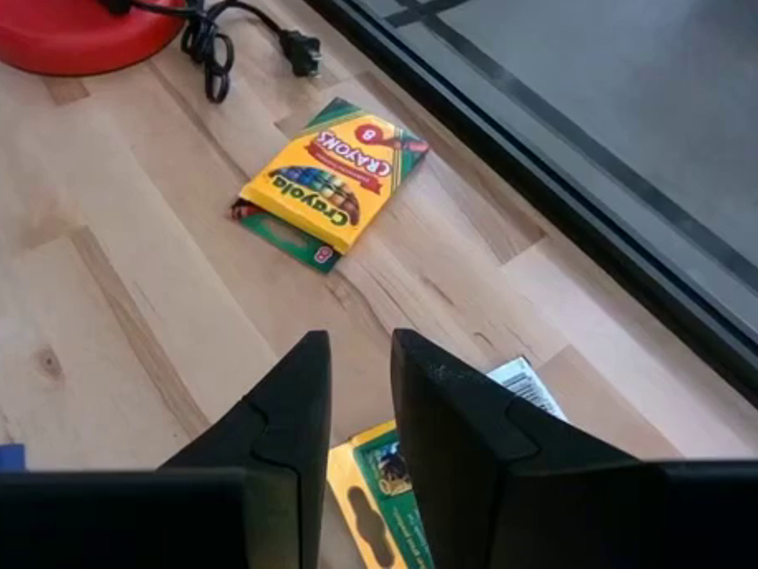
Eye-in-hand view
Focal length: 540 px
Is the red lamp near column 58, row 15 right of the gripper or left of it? Left.
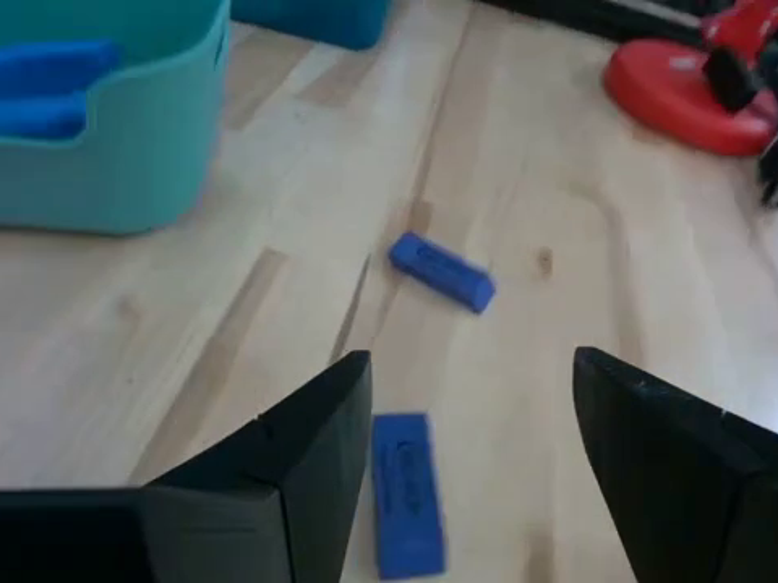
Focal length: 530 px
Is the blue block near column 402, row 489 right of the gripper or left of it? Left.
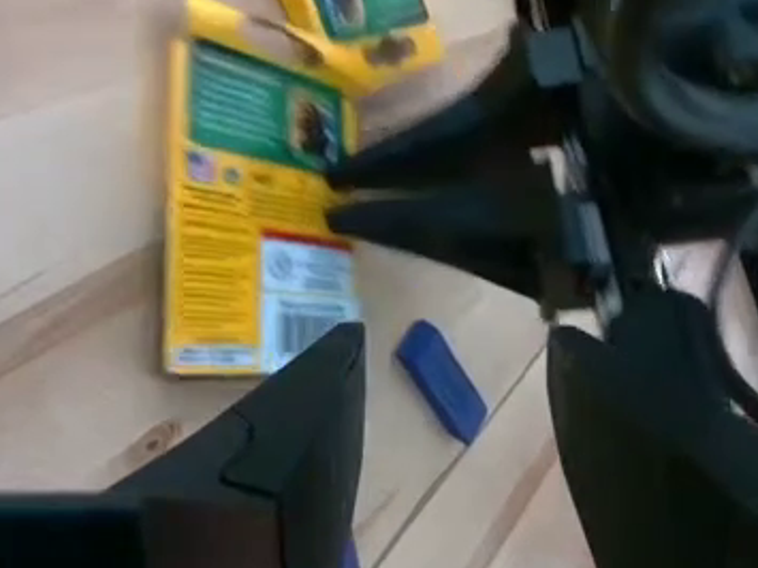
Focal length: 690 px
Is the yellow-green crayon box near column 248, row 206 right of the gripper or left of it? Left.
